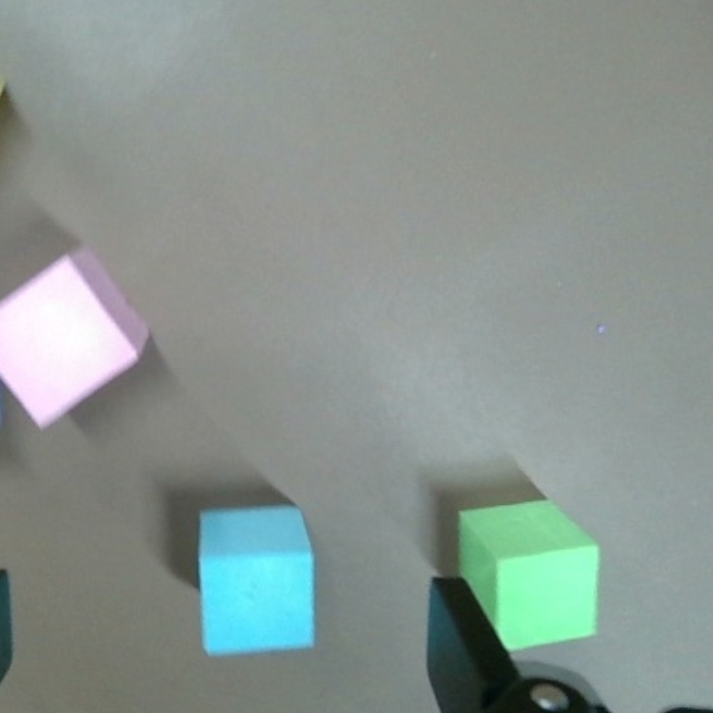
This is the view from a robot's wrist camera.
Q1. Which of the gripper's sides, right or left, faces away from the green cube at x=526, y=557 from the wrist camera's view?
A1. left

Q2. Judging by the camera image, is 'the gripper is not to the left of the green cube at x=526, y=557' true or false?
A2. false

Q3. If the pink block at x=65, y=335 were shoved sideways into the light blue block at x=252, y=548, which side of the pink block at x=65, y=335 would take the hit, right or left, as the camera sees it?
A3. right

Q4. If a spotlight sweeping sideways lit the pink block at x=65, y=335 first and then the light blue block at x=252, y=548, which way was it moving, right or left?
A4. right

